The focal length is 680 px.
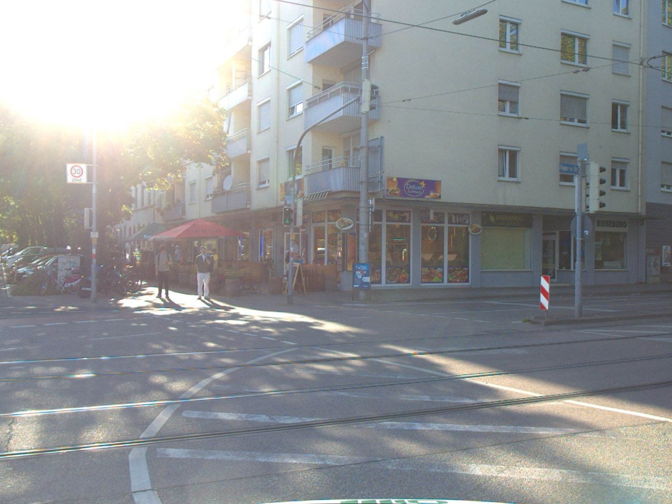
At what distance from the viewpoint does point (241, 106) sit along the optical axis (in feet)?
122

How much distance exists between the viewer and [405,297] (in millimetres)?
24720

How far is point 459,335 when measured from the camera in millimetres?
13056

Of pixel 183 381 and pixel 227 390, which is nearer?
pixel 227 390

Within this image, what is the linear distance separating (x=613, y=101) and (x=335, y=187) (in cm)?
1573

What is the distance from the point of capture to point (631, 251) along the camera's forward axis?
3336cm

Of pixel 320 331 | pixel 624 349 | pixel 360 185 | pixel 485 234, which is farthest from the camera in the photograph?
pixel 485 234

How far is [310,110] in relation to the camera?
93.3 feet

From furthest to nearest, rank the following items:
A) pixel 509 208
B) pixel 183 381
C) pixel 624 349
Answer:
pixel 509 208
pixel 624 349
pixel 183 381

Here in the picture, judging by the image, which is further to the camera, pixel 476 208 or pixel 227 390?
pixel 476 208

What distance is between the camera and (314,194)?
1100 inches

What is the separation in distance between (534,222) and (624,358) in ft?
68.8

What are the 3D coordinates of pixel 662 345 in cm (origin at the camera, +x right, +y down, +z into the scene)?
(566, 155, 1158)

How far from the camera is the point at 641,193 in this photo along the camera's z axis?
33.6 metres

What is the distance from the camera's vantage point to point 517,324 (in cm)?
1502

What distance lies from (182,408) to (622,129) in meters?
31.5

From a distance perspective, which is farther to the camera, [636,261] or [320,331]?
[636,261]

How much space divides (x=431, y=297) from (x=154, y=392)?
1760 cm

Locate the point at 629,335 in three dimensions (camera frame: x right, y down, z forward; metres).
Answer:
(5.81, 1.57, 13.24)

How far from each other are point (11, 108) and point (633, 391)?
69.6 ft

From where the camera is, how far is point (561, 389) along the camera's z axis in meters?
8.01

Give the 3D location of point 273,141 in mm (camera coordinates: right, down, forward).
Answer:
(-3033, -5123, 32988)

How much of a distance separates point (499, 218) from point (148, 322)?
18.1m
